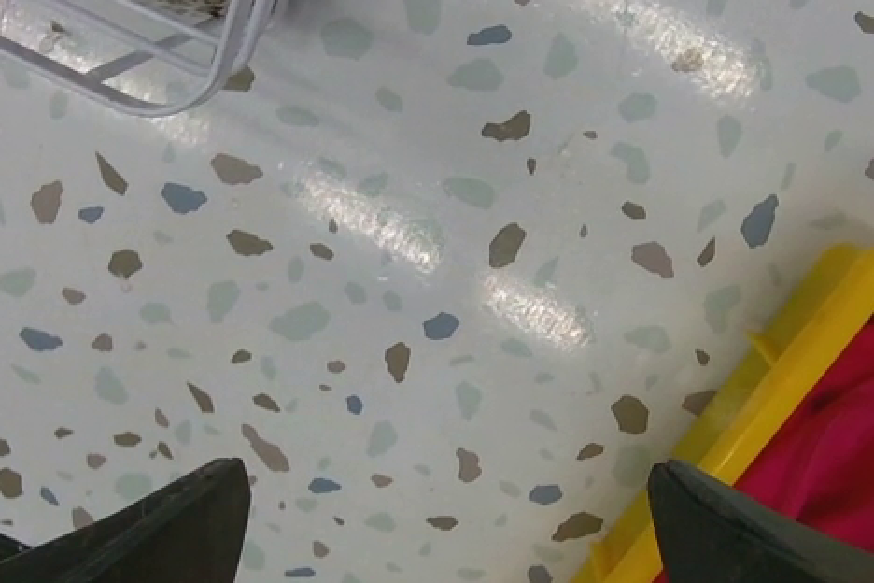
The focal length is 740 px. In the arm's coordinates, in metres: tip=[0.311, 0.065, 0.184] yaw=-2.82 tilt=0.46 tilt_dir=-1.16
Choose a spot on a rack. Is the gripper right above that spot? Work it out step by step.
Rack: at (19, 0)
Going straight down, the gripper lands at: (468, 255)
Gap right in the image ~ -0.173 m
Gap up in the image ~ 0.098 m
Image right, in the arm's axes = (cos(yaw), sin(yaw)) = (cos(-2.82), sin(-2.82)) = (-0.949, -0.316)
Image up, in the arm's axes = (-sin(yaw), cos(yaw)) = (0.316, -0.949)
Move = gap right * image right + gap up * image up = -0.173 * (-0.949, -0.316) + 0.098 * (0.316, -0.949) = (0.195, -0.038) m
Target = tip + move = (0.311, 0.065) + (0.195, -0.038) = (0.506, 0.027) m
Distance to move = sqrt(0.195**2 + (-0.038)**2) = 0.199 m
Lined up (within 0.02 m)? 0.199 >= 0.02, so no
